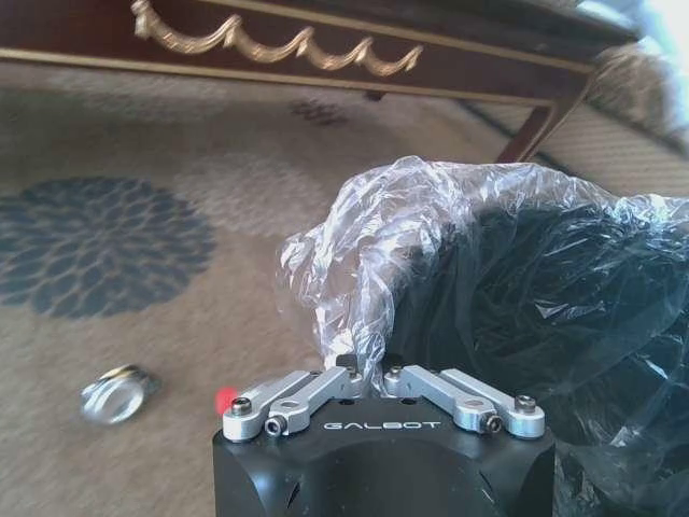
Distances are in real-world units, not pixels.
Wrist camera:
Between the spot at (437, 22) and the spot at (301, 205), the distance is 45.4 cm.
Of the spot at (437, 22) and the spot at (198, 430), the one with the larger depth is the spot at (437, 22).
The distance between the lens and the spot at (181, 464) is 49.0 cm.
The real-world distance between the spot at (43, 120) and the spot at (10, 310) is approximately 56.4 cm.
